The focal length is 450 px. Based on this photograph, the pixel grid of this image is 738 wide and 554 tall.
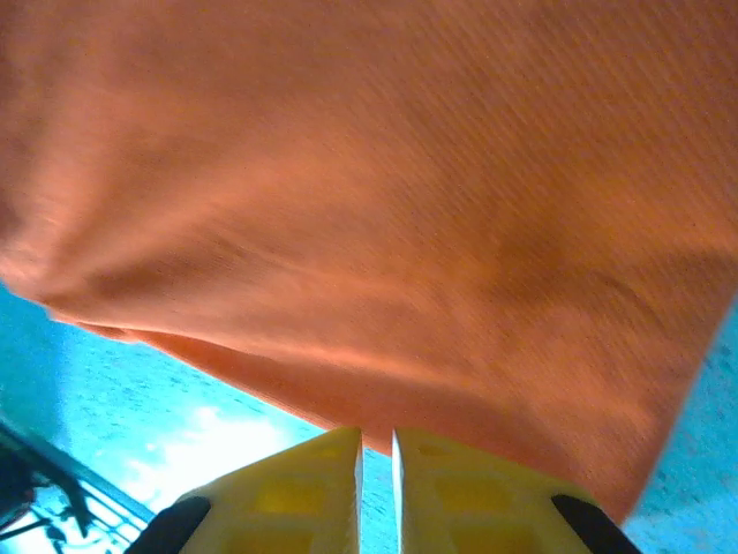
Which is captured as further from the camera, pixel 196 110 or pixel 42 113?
pixel 42 113

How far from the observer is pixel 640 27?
90mm

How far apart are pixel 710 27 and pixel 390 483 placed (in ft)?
0.558

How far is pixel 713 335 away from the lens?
10.5 cm

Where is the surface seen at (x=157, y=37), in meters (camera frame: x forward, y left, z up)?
(0.140, 0.067, 0.076)

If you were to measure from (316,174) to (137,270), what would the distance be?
0.098 m

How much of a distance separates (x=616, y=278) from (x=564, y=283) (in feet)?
0.040

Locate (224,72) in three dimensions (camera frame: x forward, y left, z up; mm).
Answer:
(134, 44, 63)

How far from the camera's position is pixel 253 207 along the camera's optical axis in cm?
14.4

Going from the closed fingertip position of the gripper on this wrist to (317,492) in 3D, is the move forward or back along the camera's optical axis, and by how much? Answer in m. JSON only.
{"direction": "back", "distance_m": 0.026}

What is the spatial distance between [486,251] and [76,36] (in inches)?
6.13

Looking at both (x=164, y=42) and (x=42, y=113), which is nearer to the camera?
(x=164, y=42)

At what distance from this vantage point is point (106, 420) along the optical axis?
0.983 ft

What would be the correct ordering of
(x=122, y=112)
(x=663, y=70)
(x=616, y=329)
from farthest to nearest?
(x=122, y=112), (x=616, y=329), (x=663, y=70)

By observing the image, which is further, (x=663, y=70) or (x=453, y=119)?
(x=453, y=119)

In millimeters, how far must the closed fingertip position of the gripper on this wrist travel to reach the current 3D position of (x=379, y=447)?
75

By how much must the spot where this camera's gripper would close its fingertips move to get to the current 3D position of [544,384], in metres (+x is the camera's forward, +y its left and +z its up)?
(0.035, -0.048, 0.005)

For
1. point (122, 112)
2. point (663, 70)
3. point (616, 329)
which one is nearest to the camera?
point (663, 70)

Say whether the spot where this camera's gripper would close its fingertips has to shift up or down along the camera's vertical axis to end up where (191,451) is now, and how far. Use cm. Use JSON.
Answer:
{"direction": "down", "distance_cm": 6.2}

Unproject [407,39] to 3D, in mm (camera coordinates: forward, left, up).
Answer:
(111, -9, 60)

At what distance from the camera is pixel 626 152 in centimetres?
10.0

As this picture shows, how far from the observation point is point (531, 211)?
0.113 m

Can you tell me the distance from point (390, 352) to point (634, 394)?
0.069 metres

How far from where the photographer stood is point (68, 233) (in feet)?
0.638

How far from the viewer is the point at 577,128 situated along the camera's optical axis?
0.339ft

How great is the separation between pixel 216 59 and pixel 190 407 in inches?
6.92

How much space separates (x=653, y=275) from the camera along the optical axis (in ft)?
0.349
